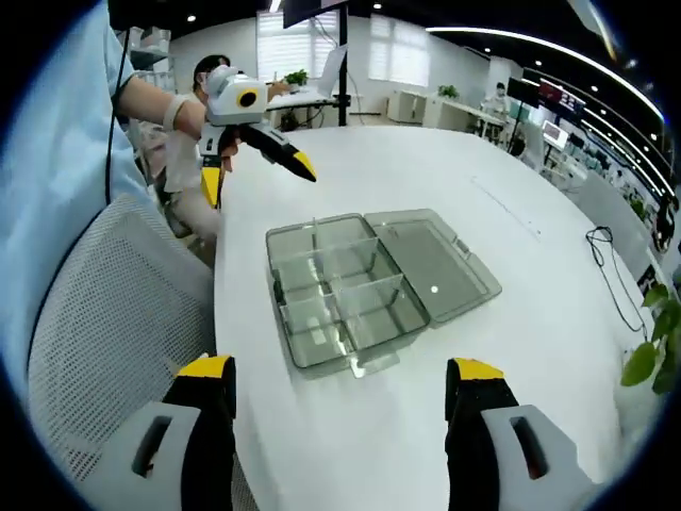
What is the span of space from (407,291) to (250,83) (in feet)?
0.941

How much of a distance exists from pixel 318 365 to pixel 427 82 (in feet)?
18.509

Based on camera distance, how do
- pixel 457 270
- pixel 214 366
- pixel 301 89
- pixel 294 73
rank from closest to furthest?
pixel 214 366 → pixel 457 270 → pixel 294 73 → pixel 301 89

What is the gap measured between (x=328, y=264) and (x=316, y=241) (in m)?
0.049

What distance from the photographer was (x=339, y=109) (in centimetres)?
86.2

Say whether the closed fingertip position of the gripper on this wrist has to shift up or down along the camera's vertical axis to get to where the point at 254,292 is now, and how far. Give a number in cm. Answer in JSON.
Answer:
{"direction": "up", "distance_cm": 2.6}

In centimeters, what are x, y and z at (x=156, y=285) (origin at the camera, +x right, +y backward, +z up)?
(-20.0, -18.3, -2.8)

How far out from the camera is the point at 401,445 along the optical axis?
0.445 ft

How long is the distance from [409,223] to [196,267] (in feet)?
0.929

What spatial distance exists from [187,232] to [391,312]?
1037 mm

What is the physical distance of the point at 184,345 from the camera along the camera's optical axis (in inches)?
7.62

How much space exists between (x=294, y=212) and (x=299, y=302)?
0.208 m

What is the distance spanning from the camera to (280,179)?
429 millimetres

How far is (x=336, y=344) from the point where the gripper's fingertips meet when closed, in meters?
0.079

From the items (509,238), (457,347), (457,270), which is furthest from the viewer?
(509,238)

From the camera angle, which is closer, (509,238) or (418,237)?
(418,237)

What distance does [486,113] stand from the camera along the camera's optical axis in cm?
260.1

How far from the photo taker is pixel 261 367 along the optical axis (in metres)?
0.183

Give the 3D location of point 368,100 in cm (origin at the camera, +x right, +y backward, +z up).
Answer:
(57.9, -387.8, 338.6)

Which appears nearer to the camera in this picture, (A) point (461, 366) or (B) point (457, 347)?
(A) point (461, 366)

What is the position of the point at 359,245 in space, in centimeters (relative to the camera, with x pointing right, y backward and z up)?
(1.8, -22.9, 1.5)

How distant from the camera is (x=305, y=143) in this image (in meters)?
0.602

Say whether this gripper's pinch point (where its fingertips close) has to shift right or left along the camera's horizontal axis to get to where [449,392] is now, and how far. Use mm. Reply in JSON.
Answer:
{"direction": "right", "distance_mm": 66}

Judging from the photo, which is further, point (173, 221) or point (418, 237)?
point (173, 221)

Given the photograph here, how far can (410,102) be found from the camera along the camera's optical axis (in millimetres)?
3602

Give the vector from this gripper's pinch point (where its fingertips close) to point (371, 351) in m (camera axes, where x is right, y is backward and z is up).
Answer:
(0.019, -0.034, -0.007)

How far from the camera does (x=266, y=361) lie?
18.8cm
